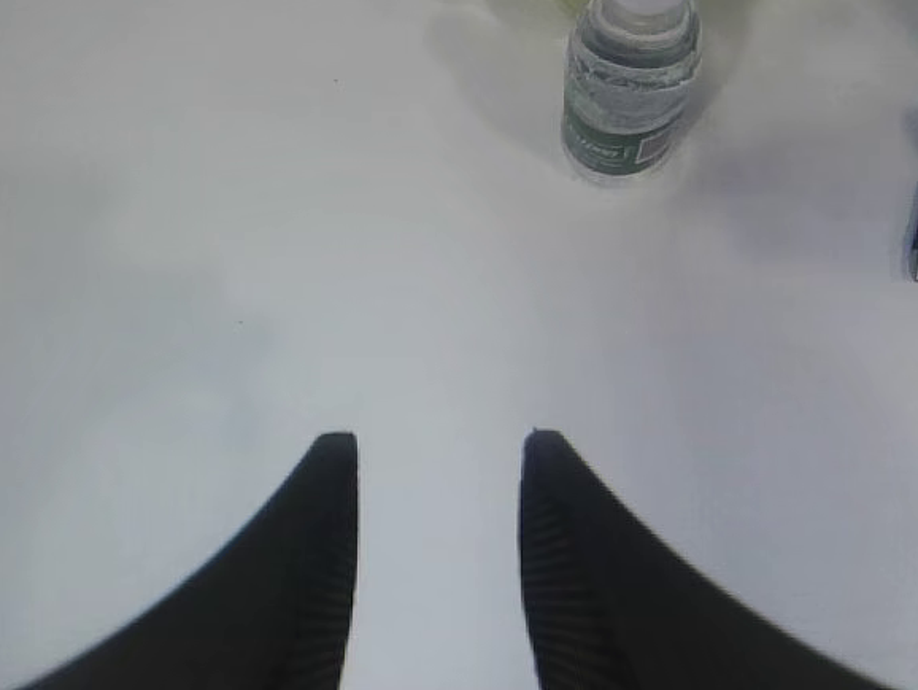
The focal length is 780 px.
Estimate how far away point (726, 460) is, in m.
0.402
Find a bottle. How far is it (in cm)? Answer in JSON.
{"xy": [636, 38], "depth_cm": 31.1}
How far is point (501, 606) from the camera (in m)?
0.403
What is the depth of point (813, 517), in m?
0.389
